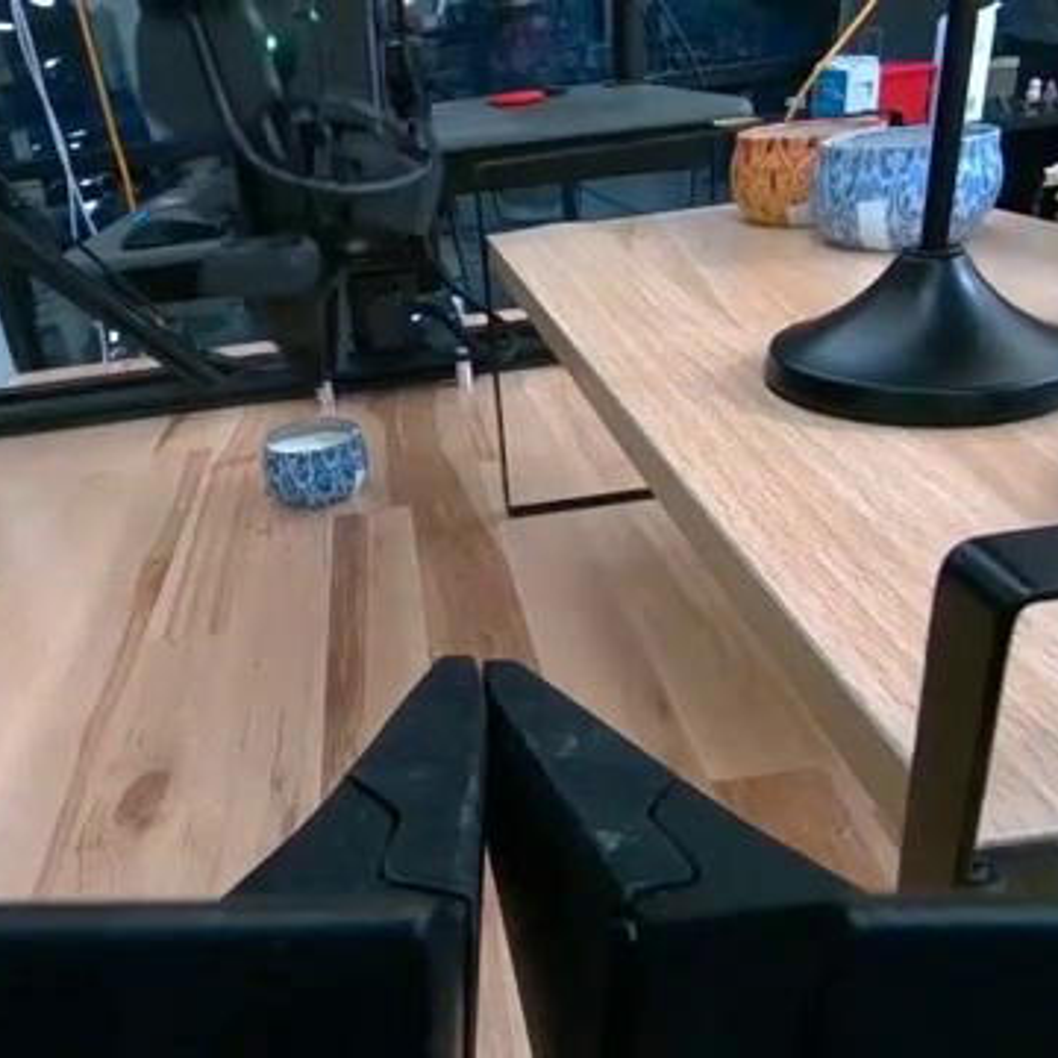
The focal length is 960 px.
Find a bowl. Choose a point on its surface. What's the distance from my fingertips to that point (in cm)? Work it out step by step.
Where the fingertips would meet: pixel (497, 694), depth: about 10.9 cm
Bowl: pixel (315, 465), depth: about 54.3 cm
Forward = object depth - fingertip depth = 54.3 - 10.9 = 43.4 cm
Right of the fingertips: about -6.1 cm
Down from the fingertips: about -5.6 cm
Total distance = sqrt(forward^2 + right^2 + down^2) = sqrt(43.4^2 + (-6.1)^2 + (-5.6)^2) = 44.2 cm
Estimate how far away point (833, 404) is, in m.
0.211
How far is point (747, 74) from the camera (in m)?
3.494
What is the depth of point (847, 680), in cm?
12.9
